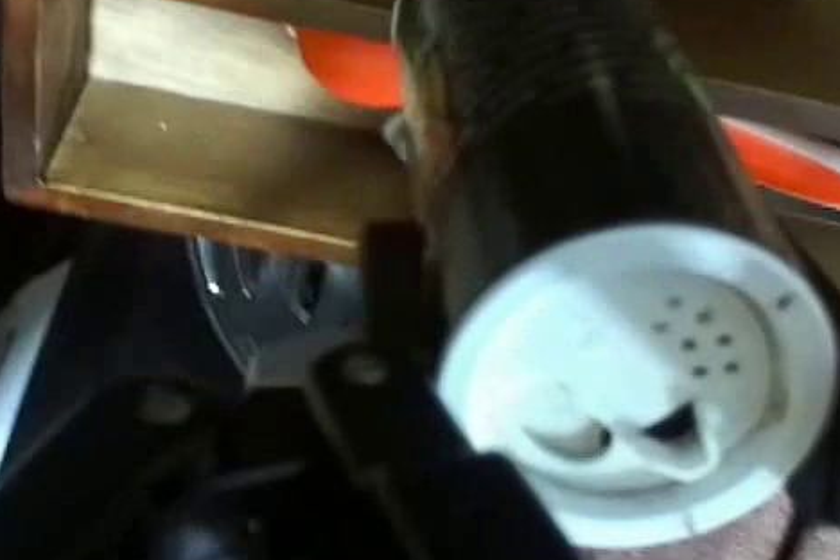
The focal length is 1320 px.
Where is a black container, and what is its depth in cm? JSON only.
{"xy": [560, 128], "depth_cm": 15.6}
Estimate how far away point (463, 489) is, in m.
0.099
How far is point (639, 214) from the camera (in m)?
0.139
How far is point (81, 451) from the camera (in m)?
0.111
